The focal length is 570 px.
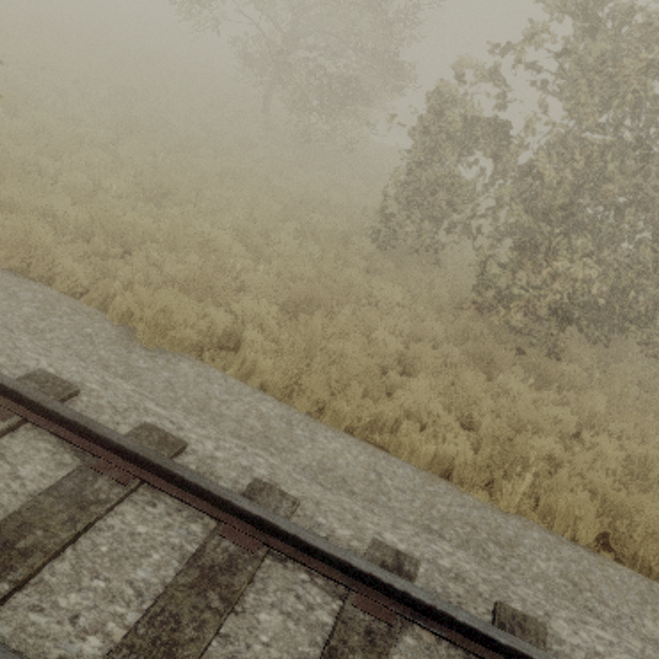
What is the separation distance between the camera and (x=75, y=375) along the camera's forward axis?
17.1ft

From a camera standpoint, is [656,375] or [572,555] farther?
[656,375]

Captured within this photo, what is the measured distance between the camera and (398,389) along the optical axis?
7.30m

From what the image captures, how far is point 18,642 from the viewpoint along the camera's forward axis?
10.4ft

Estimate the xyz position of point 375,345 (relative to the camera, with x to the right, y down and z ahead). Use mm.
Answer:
(692, 223, 8014)

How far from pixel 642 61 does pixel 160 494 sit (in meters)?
8.88

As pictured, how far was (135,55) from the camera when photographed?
88.7ft

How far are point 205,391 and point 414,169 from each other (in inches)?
297

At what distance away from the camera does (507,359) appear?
8.79 meters

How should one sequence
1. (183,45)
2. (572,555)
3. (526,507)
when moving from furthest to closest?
(183,45) → (526,507) → (572,555)

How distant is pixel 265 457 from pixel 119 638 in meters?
1.96

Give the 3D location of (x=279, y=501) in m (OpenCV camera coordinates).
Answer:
(-0.36, 1.33, 4.48)

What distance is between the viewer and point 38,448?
4.37 metres

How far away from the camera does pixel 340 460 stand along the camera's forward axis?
5451 mm

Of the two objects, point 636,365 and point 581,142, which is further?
point 636,365

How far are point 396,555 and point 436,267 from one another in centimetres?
880

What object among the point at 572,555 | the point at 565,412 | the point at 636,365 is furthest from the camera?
the point at 636,365

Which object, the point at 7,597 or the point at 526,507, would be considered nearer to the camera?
the point at 7,597

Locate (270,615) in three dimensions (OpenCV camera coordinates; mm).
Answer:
(-348, 1804, 3671)

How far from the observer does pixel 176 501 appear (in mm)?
4283

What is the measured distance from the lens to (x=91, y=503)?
3.99m

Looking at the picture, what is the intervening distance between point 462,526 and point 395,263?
304 inches

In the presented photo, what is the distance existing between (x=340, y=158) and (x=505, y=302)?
12.0 meters
